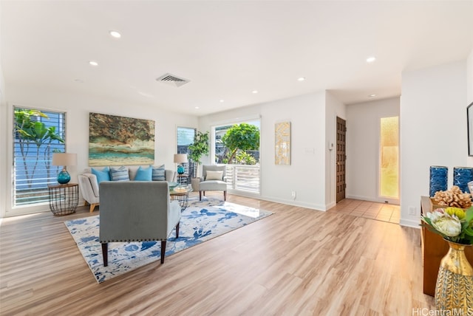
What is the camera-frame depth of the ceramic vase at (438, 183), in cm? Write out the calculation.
Opposite edges: (433, 165), (433, 196)
Physical size across the line of sight ≈ 36.8 cm
Apparent size = 196 - 165 = 31 px
Focal length ≈ 200 px
Depth = focal length * physical size / apparent size = 200 * 36.8 / 31 = 237.4 cm
